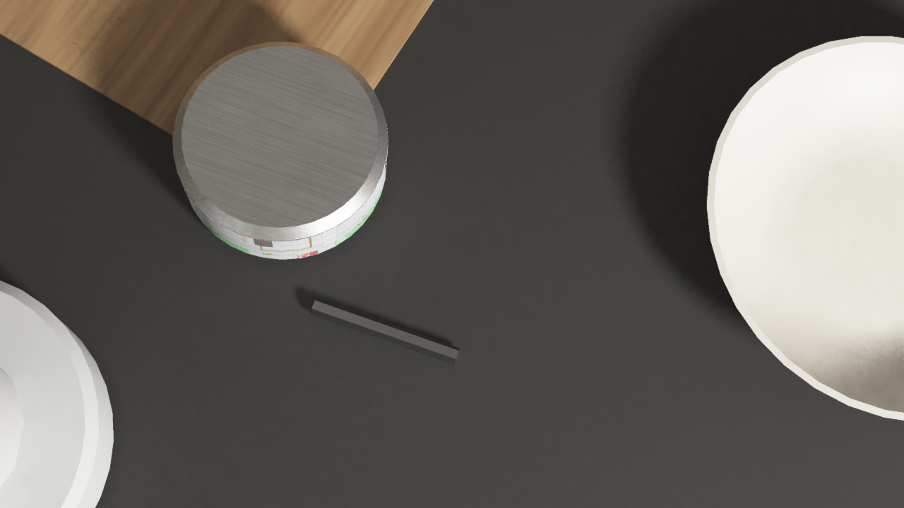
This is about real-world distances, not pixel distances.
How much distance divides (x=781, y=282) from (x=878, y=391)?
0.194 ft

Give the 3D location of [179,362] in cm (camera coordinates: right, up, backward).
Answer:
(-10.9, -4.4, -45.9)

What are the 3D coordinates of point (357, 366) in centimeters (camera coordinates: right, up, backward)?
(-3.8, -4.6, -46.4)

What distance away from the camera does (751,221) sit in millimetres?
486

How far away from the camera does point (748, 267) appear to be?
1.560ft

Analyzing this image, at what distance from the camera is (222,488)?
0.446 metres

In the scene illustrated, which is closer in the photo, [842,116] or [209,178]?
[209,178]

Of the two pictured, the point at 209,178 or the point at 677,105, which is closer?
the point at 209,178

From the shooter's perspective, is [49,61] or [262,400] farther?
[49,61]

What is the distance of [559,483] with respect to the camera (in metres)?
0.458

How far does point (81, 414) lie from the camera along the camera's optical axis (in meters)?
0.415

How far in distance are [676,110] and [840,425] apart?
15.2 centimetres

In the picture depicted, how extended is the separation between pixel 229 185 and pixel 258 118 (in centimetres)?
3.0

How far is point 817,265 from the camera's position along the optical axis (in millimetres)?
489

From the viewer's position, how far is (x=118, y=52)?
49.2 cm

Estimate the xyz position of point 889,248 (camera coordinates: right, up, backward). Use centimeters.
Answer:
(18.9, 0.3, -49.4)

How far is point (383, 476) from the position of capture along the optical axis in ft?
1.486

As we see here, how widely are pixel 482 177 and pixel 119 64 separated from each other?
0.163 m

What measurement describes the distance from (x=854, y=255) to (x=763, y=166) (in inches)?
2.14

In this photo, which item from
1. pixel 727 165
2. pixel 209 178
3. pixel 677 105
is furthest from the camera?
pixel 677 105

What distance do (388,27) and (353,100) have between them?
0.064 m

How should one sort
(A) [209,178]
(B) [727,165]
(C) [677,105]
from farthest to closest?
(C) [677,105], (B) [727,165], (A) [209,178]

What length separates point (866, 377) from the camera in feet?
1.530
